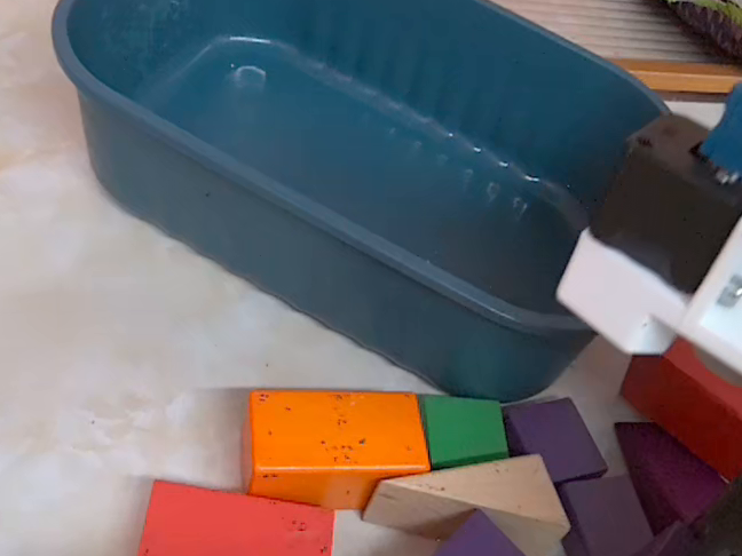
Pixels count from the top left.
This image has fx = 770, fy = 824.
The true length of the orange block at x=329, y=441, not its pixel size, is 5.9 centimeters.
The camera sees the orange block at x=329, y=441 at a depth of 25.1 centimeters.
